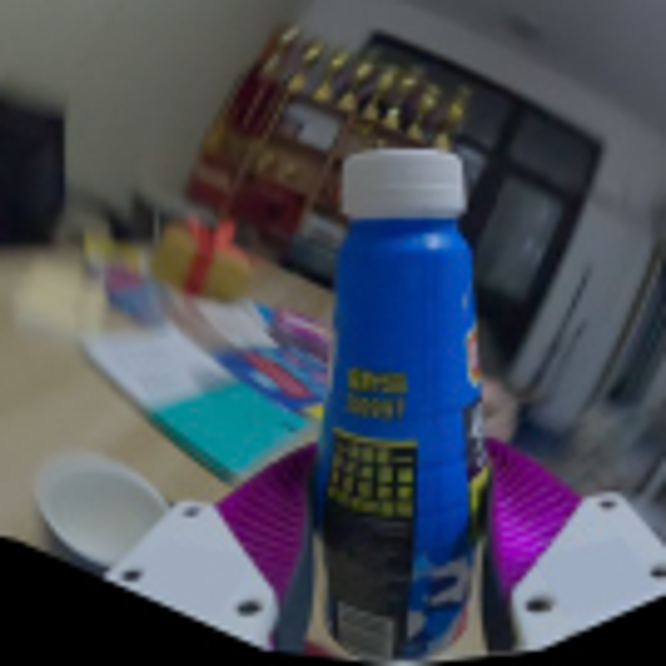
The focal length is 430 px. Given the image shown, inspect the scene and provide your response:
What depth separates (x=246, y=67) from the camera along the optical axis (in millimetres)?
3201

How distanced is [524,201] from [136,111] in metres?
3.254

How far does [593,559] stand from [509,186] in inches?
156.20

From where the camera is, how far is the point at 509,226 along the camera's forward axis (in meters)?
3.563

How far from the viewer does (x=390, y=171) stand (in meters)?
0.095

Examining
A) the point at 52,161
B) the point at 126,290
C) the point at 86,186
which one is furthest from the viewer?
the point at 86,186

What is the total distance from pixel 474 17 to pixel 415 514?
4.092 metres

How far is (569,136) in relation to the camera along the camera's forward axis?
329.9 centimetres

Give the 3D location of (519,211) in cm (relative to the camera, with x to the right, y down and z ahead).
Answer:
(165.6, -107.2, 352.2)

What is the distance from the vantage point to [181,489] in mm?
352

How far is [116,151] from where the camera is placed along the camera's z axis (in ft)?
7.777

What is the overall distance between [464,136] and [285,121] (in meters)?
1.610

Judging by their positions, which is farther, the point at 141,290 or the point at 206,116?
the point at 206,116

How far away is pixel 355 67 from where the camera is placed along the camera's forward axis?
333.2 cm

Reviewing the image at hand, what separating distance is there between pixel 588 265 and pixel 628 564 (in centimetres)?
420.7

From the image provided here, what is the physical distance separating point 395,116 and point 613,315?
282.2 cm

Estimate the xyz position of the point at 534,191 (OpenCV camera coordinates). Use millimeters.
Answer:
(1799, -1257, 3463)

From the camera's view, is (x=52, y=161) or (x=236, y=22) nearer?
(x=52, y=161)

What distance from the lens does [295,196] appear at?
140.06 inches

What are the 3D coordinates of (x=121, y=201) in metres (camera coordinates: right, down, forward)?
(-1.550, -0.866, 2.744)

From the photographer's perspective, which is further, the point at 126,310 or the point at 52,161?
the point at 52,161

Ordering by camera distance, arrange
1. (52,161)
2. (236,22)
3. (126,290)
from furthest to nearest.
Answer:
(236,22) → (52,161) → (126,290)

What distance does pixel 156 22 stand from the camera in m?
1.873
